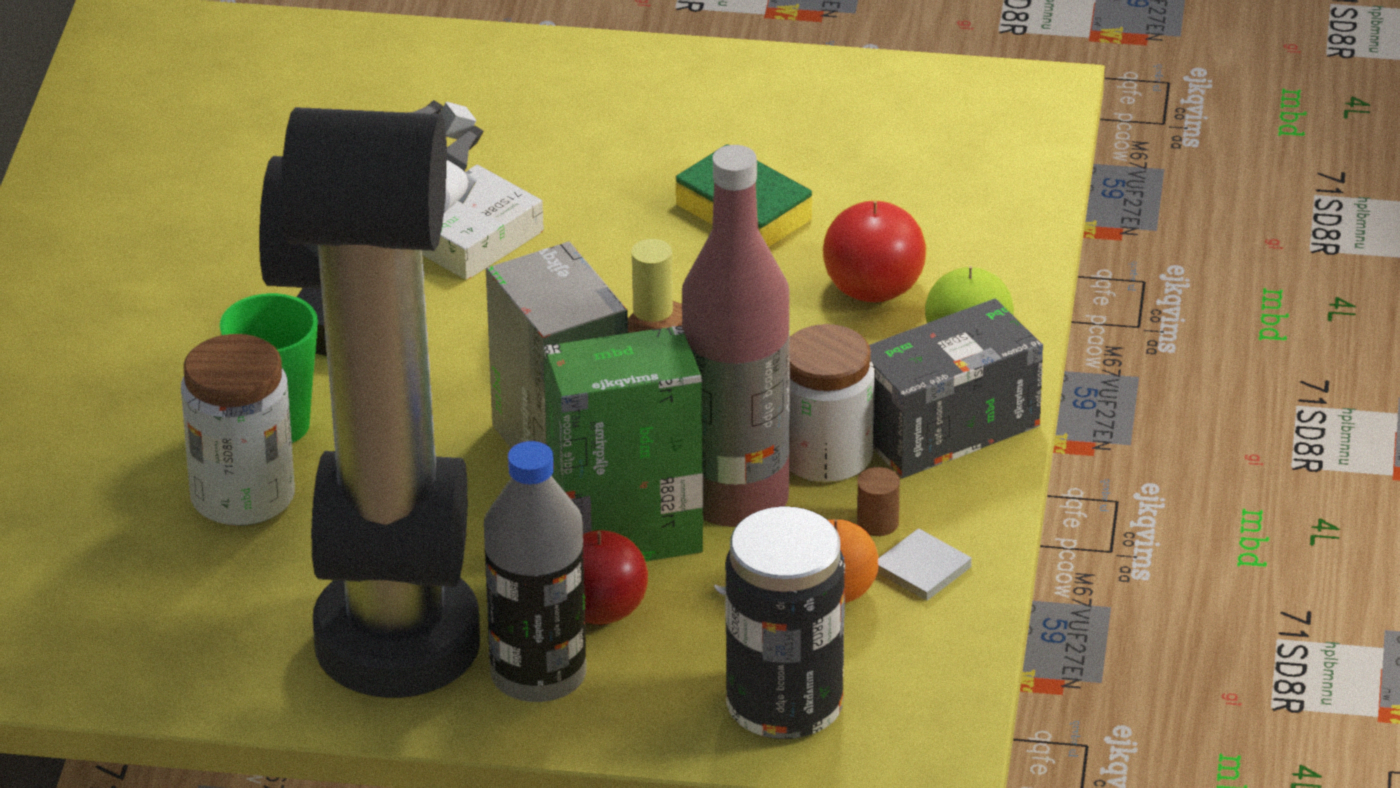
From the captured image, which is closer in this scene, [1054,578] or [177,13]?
[177,13]

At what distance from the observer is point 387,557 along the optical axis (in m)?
3.680

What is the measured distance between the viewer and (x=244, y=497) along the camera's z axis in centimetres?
387.1

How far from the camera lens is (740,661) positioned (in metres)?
3.677

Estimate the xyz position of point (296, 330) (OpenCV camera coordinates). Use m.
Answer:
(-0.296, -0.047, 3.960)

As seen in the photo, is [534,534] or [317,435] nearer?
[534,534]

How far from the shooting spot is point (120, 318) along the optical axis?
4088 millimetres

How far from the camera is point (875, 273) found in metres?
4.050

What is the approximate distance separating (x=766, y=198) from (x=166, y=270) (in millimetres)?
463

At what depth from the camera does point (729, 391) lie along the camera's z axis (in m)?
3.811

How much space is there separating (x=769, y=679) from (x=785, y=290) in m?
0.294

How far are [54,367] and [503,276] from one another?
1.255 feet

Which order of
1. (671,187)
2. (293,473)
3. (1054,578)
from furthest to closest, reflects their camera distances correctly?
(1054,578), (671,187), (293,473)

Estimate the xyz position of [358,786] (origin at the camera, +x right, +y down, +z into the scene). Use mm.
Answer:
(-289, 333, 4575)

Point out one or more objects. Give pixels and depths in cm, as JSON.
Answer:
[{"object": "box", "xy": [629, 437], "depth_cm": 378.4}, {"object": "bottle", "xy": [535, 582], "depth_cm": 367.4}]

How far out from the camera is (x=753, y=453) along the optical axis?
3.848 metres

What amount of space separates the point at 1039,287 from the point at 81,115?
0.786 m

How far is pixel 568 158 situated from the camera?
167.08 inches
